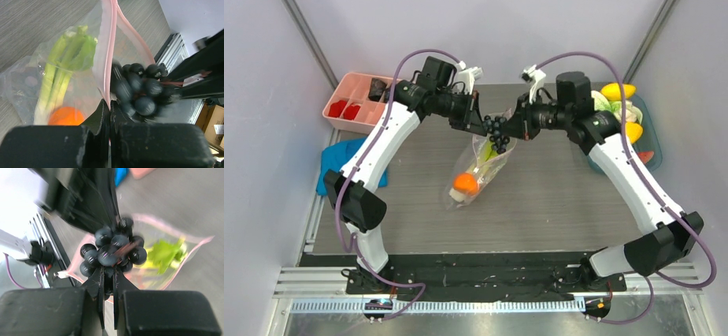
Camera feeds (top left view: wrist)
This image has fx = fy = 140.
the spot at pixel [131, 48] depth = 0.53 meters.
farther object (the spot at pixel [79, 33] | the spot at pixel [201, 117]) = The spot at pixel [201, 117].
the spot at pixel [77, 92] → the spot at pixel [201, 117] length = 1.32 meters.
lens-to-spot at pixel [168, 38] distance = 0.69 meters.
